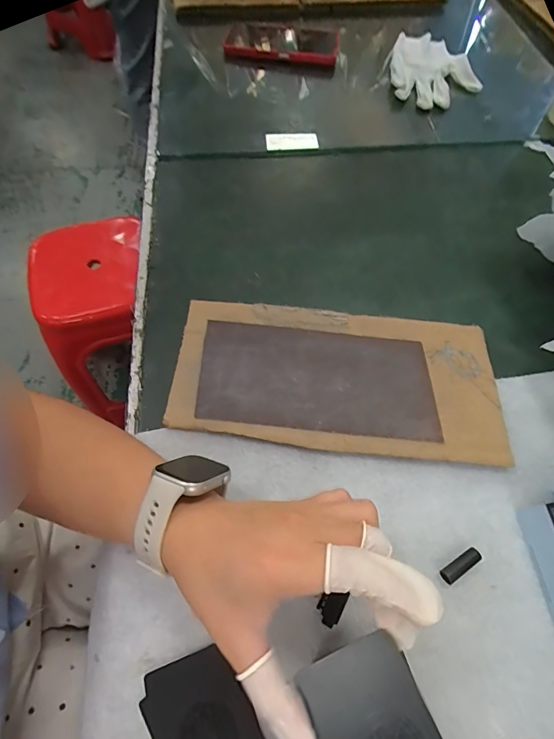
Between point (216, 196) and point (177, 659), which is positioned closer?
point (177, 659)

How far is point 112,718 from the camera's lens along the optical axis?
0.751ft

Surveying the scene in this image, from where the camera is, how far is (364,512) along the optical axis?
0.206 metres

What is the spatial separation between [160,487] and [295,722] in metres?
0.129

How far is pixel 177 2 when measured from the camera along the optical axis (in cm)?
58.8

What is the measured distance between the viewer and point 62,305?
2.456ft

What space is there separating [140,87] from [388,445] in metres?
1.376

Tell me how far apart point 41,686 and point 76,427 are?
0.281m

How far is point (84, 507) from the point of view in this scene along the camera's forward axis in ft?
0.787

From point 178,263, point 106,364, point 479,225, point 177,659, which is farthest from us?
point 106,364

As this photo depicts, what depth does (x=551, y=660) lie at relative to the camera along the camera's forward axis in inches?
9.81

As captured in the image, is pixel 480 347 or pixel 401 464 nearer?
pixel 401 464

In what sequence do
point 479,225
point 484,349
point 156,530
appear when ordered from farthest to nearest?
point 479,225 > point 484,349 > point 156,530

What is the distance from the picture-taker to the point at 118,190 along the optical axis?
149.1cm

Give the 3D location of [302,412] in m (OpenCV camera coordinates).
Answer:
(0.021, 0.036, 0.314)

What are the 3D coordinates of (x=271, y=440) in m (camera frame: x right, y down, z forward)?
(-0.004, 0.057, 0.307)

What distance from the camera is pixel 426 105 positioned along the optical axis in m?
0.508

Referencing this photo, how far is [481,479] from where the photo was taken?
11.68 inches

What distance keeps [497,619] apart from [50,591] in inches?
15.89

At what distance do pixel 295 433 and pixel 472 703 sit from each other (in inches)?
7.86

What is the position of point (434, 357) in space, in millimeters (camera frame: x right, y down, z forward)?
(141, -11, 343)

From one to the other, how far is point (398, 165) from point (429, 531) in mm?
416

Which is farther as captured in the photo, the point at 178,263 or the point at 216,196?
the point at 216,196
